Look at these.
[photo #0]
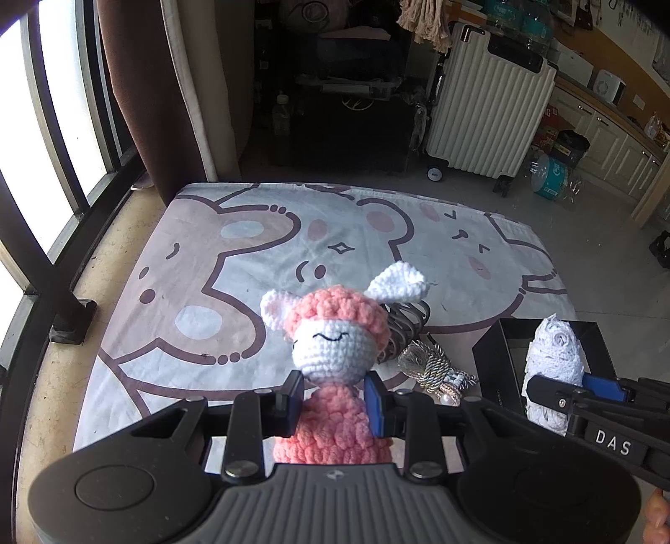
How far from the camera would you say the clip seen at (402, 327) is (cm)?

32.7 centimetres

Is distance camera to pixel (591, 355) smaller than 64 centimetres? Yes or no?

Yes

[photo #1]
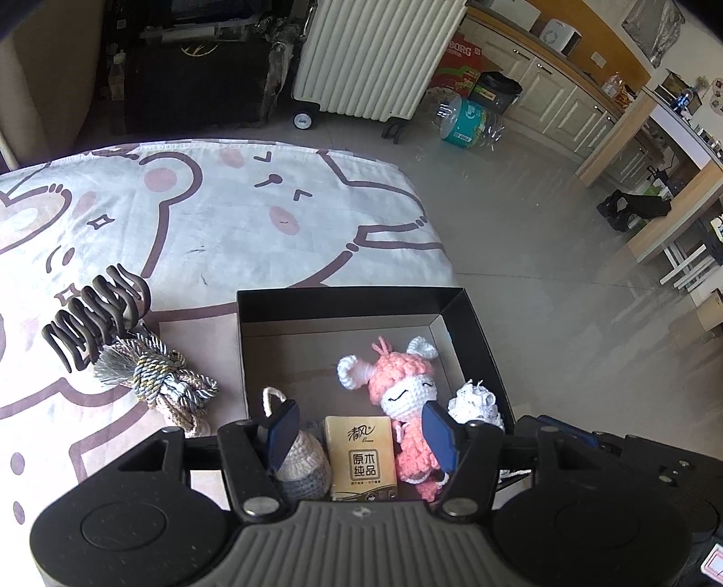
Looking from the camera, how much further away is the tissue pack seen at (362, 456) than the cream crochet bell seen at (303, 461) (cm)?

3.8 centimetres

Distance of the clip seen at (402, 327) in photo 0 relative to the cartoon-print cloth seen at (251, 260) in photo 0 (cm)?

22.3 centimetres

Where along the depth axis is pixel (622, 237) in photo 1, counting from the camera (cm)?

130.2 centimetres

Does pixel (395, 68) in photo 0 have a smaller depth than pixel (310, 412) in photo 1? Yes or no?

No

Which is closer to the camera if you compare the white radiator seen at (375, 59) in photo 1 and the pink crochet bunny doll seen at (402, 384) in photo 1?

The pink crochet bunny doll

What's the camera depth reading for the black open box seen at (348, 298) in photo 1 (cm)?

26.7 centimetres

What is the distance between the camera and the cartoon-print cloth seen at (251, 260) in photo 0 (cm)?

41.7 centimetres

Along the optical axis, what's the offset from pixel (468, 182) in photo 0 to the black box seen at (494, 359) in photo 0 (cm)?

-63.9 centimetres

